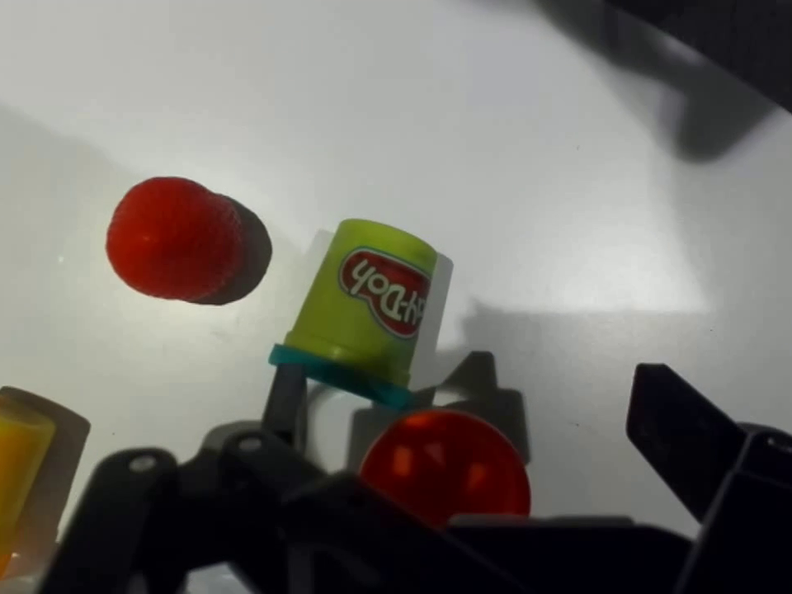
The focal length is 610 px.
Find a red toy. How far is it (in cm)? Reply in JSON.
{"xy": [176, 242], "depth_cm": 19.2}
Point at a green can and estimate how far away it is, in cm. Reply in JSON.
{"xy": [351, 337], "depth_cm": 19.0}
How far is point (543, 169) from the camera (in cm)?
23.4
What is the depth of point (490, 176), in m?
0.234
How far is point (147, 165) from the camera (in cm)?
23.8
